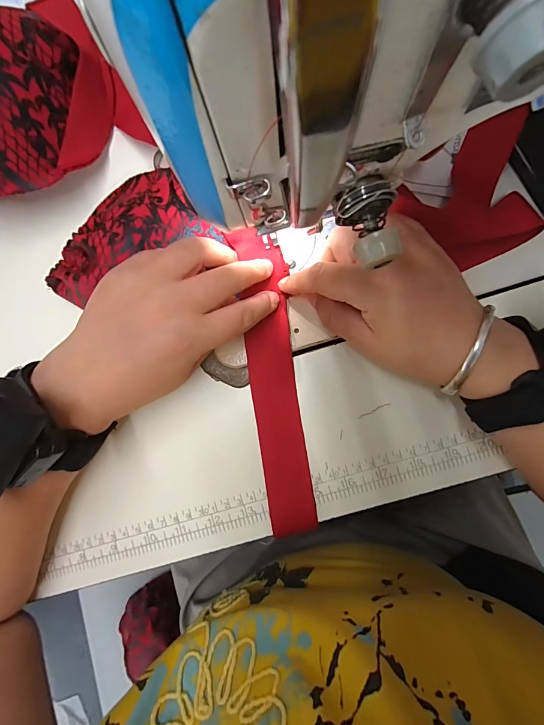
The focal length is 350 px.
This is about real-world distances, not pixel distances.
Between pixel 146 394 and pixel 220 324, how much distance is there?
6.2cm

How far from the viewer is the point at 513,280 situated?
0.810 ft

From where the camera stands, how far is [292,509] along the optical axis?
25.2 cm

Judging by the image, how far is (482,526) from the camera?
368mm

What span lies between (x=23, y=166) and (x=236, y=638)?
339mm

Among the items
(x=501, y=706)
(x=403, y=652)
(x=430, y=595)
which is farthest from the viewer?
(x=430, y=595)

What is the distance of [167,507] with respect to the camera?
10.25 inches

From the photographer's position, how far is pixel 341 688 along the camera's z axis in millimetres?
195

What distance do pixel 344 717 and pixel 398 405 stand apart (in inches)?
6.98

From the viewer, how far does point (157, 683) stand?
21.1cm

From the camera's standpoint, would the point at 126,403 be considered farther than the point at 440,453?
No

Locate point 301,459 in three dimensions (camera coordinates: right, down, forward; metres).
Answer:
(0.022, 0.071, 0.254)

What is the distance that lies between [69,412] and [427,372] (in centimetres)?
21.0

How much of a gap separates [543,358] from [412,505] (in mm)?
240

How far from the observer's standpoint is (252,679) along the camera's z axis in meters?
0.206

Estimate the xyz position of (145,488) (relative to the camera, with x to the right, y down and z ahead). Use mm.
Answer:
(-94, 94, 261)

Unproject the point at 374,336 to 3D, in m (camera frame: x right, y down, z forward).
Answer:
(0.062, -0.016, 0.211)

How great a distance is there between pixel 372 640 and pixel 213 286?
0.753 feet

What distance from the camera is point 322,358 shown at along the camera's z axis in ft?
0.837

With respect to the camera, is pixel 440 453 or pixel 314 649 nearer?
pixel 314 649

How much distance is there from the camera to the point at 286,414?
0.255m

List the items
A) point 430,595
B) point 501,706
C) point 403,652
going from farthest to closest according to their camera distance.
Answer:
1. point 430,595
2. point 403,652
3. point 501,706

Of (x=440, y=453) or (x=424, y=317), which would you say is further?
(x=440, y=453)
